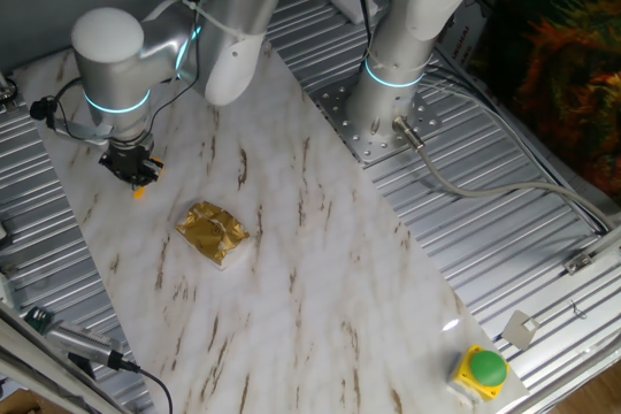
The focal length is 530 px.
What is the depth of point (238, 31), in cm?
72.4
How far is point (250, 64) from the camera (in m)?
0.779
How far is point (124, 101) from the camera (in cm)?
79.5
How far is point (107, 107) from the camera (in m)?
0.802
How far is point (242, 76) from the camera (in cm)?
78.2
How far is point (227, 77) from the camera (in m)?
0.759
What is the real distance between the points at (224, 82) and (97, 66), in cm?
17.6
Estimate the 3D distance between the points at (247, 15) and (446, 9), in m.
0.412
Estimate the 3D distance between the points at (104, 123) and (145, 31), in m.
0.186
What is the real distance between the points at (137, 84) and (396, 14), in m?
0.489
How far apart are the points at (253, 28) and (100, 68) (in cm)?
21.6
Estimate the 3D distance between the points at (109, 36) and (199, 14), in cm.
16.1
